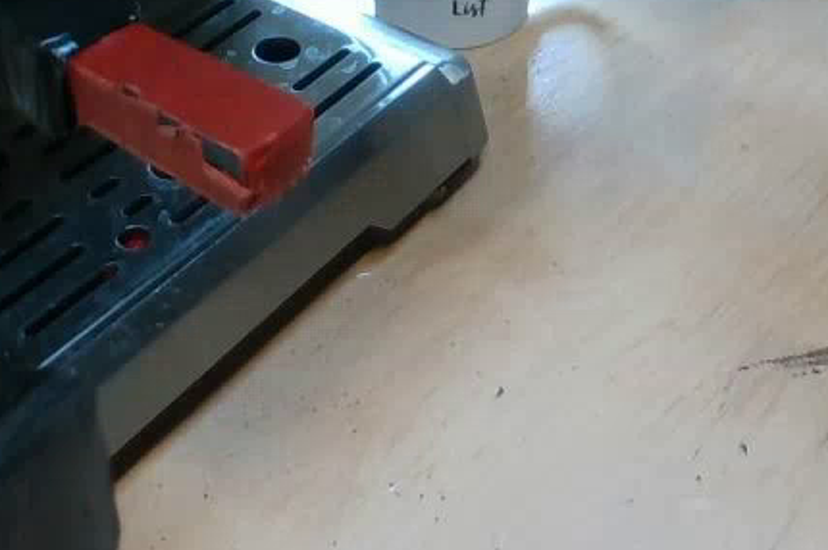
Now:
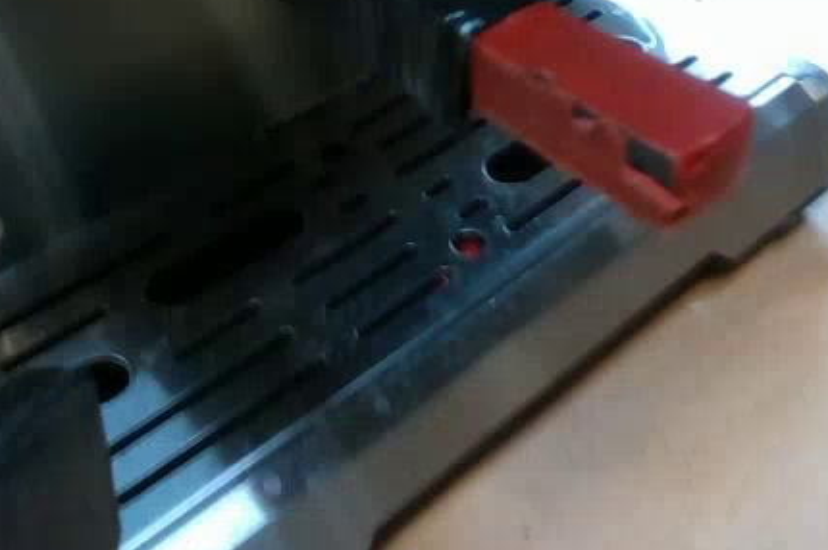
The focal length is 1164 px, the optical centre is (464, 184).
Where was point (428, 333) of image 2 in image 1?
[96, 325]
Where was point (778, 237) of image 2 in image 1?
[435, 206]
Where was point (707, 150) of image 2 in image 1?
[269, 147]
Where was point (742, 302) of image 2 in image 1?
[401, 268]
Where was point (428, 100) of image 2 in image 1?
[36, 116]
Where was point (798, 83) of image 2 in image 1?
[437, 69]
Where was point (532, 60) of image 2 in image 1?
[122, 77]
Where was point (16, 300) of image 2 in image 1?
out of view
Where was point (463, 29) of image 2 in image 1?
[59, 52]
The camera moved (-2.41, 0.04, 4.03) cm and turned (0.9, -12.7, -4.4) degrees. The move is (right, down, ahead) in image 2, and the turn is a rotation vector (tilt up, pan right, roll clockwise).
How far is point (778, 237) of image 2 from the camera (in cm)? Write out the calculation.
Same point in image 1: (435, 206)
Lens distortion: small
Without the rotation = (435, 206) rotated by (-0.9, 12.7, 4.4) degrees = (693, 233)
Shift in x = 693 - 778 = -85 px
Pixels from centre = 693 - 464 = 229 px
Depth = (focal length × move right - pixels from centre × move ahead) / shift = (1164 × (-2.41) - 229 × 4.03) / (-85) = (-2805.24 - 922.87) / (-85) = -3728.11 / (-85) = 43.9 cm
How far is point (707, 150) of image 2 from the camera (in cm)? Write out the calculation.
Same point in image 1: (269, 147)
Lens distortion: small
Without the rotation = (269, 147) rotated by (-0.9, 12.7, 4.4) degrees = (531, 161)
Shift in x = 531 - 707 = -176 px
Pixels from centre = 531 - 464 = 67 px
Depth = (focal length × move right - pixels from centre × move ahead) / shift = (1164 × (-2.41) - 67 × 4.03) / (-176) = (-2805.24 - 270.01) / (-176) = -3075.25 / (-176) = 17.5 cm
